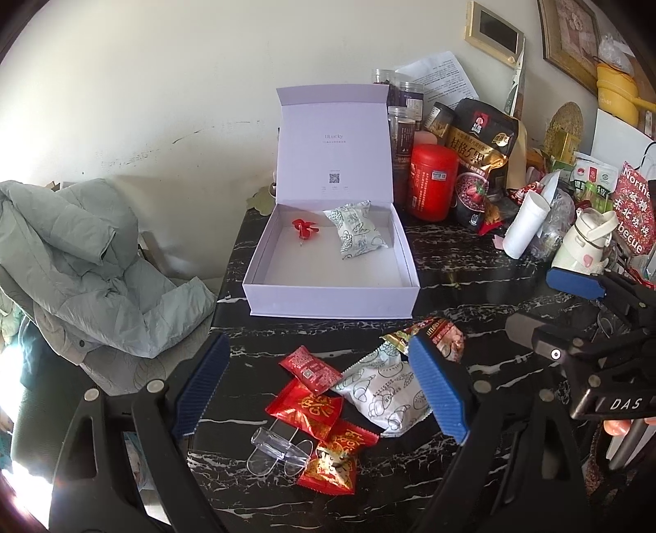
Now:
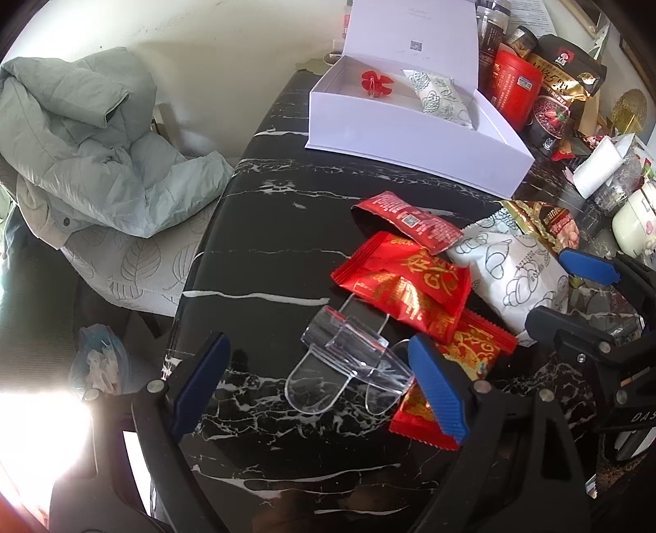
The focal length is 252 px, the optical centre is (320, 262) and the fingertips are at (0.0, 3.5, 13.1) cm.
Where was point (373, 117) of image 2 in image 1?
[286, 295]
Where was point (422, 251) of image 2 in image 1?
[311, 394]
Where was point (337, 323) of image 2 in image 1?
[266, 435]
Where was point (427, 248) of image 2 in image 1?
[313, 392]
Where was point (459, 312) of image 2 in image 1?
[333, 425]
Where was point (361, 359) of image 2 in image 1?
[281, 451]
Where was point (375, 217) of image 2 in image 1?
[289, 372]
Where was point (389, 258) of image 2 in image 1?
[295, 398]
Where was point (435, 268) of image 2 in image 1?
[316, 404]
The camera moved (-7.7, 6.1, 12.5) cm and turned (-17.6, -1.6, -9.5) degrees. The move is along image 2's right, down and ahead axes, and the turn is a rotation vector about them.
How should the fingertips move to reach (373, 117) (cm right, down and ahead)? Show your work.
In image 1: (286, 295)
Lens distortion: too large to triangulate
Depth by eye ~ 18.5 cm
Right of the camera ~ 4.5 cm
Down from the camera ~ -12.2 cm
Offset = (right, down, depth) - fingertips = (4.5, -12.2, 18.5) - (0.0, 3.5, 13.1) = (4.5, -15.7, 5.4) cm
Would the fingertips close on that exact spot? no
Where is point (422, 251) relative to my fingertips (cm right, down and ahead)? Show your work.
In image 1: (311, 394)
Lens distortion: too large to triangulate
Depth by eye ~ 13.7 cm
Right of the camera ~ 5.9 cm
Down from the camera ~ -0.7 cm
Offset = (right, down, depth) - fingertips = (5.9, -0.7, 13.7) - (0.0, 3.5, 13.1) = (5.9, -4.2, 0.6) cm
Would the fingertips close on that exact spot? no
